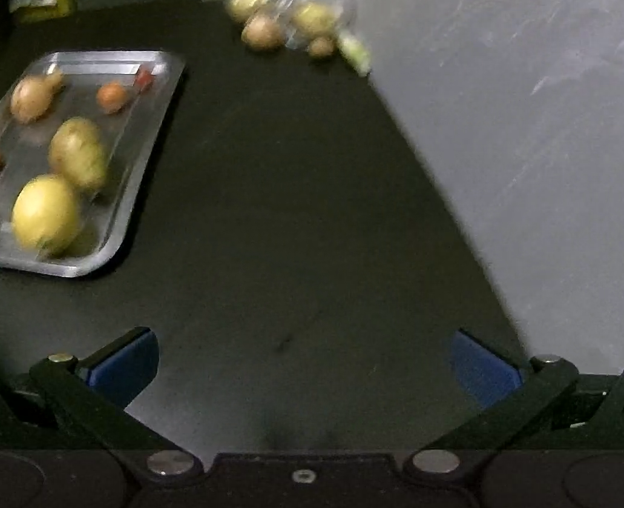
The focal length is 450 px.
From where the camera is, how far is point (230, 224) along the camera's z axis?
366 millimetres

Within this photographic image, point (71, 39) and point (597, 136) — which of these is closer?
point (597, 136)

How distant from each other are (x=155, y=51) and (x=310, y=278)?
341mm

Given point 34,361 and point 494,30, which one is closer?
point 34,361

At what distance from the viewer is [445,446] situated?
0.063m

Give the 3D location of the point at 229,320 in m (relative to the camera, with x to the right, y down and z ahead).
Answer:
(-0.058, 0.048, 0.316)

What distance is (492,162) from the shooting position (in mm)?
348

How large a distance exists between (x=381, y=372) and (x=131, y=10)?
602mm

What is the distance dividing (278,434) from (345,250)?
159mm

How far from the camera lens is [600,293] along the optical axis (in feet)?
0.846

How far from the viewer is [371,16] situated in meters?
0.487

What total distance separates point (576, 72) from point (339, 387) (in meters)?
0.264

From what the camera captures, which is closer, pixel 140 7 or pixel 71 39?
pixel 71 39

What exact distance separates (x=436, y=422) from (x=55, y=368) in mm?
267

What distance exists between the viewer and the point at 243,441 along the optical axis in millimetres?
267

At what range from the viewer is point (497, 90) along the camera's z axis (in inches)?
12.67

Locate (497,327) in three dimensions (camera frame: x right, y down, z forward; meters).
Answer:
(0.150, 0.061, 0.344)

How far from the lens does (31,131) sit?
0.397 meters

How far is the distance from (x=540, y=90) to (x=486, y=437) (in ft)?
0.956

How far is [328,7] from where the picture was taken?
20.31 inches

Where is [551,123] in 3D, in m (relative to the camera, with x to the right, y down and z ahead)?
(0.168, -0.089, 0.276)

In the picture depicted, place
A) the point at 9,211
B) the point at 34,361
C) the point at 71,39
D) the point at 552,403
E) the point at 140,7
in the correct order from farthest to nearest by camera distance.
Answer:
the point at 140,7, the point at 71,39, the point at 9,211, the point at 34,361, the point at 552,403

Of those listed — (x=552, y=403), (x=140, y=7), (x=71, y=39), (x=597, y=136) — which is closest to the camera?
(x=552, y=403)
